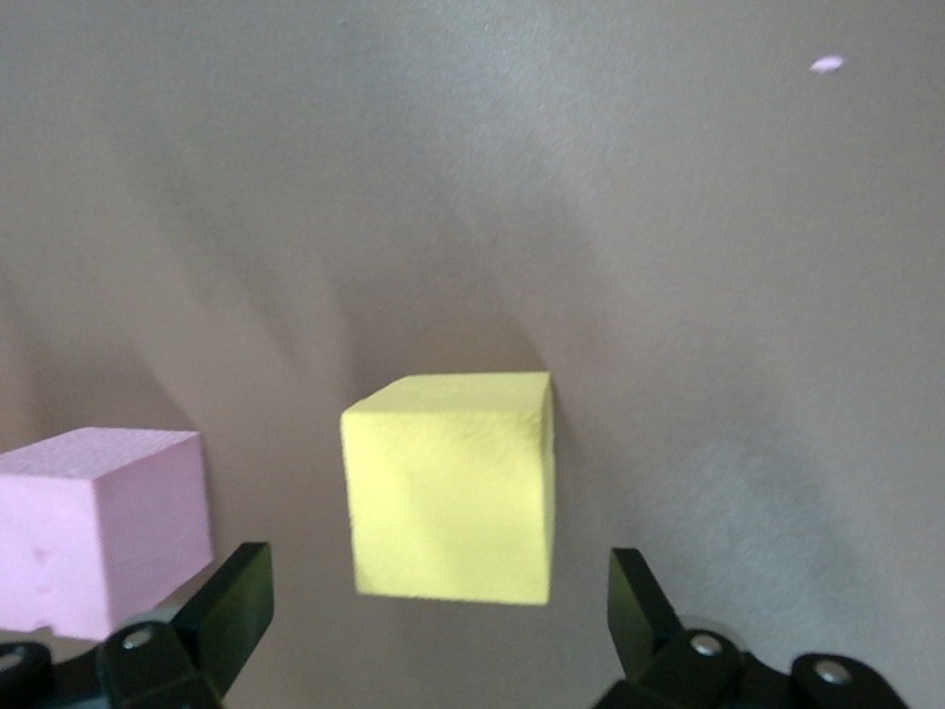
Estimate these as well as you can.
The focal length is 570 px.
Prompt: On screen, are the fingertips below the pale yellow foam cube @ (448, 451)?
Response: Yes.

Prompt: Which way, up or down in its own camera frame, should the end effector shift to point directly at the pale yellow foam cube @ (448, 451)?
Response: Go up to aim at the pale yellow foam cube @ (448, 451).

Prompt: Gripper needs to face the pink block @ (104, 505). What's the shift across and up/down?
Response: Roughly 121 mm to the left and 8 mm up.

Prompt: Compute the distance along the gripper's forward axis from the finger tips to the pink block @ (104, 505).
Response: Around 36 mm forward.

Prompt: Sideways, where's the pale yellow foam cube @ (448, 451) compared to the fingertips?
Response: Best guess: 2 mm to the right.

